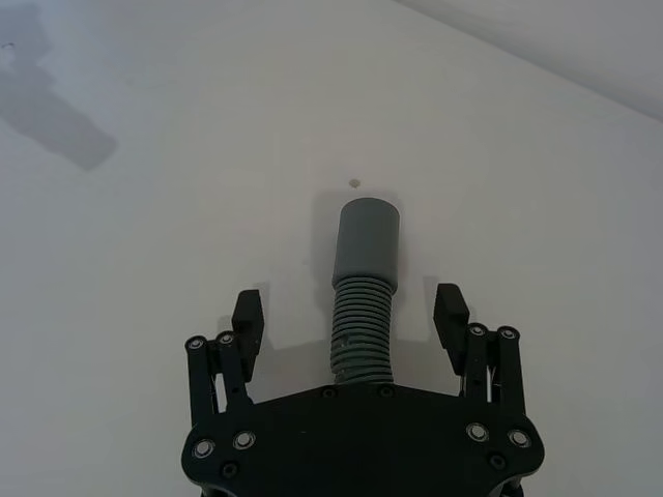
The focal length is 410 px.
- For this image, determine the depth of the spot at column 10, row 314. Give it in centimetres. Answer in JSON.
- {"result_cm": 17}
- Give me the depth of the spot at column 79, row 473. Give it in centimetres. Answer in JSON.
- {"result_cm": 14}
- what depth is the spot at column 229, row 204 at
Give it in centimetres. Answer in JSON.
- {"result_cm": 19}
